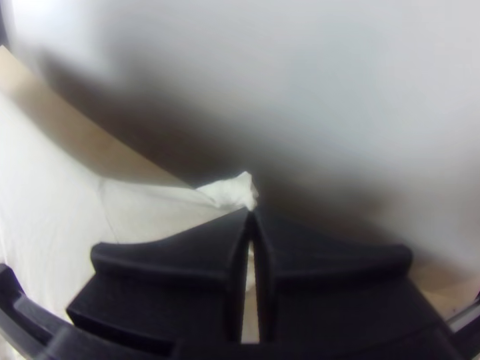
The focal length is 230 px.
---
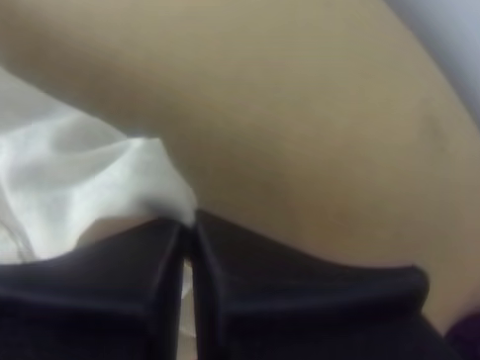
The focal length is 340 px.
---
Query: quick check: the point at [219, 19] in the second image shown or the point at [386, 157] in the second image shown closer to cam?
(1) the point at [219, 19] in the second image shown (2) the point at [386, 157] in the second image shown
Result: 1
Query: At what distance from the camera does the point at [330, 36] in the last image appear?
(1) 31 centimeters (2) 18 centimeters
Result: 2
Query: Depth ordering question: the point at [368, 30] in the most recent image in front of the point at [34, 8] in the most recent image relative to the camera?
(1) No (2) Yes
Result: 1
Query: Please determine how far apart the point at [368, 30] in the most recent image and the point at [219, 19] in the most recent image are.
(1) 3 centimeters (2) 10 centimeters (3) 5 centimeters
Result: 2
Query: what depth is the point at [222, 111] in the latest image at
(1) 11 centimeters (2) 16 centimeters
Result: 2
